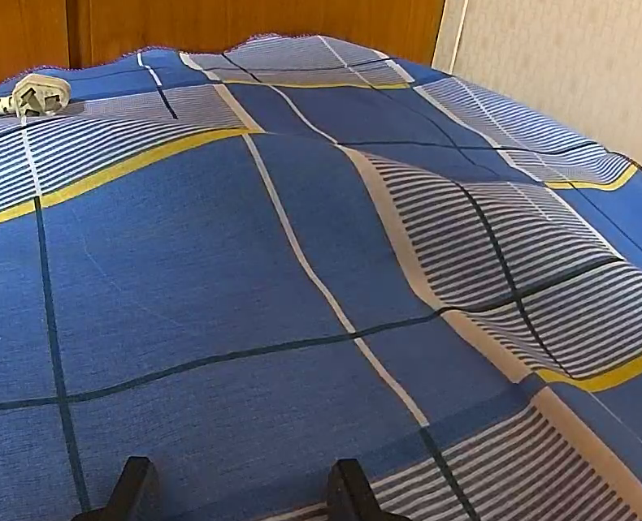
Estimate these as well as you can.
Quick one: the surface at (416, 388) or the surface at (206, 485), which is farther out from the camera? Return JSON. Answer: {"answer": "surface at (416, 388)"}
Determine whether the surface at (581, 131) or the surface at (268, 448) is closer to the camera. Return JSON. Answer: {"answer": "surface at (268, 448)"}
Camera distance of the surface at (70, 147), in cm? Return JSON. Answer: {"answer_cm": 20.4}
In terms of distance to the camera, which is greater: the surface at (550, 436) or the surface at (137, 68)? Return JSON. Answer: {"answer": "surface at (137, 68)"}
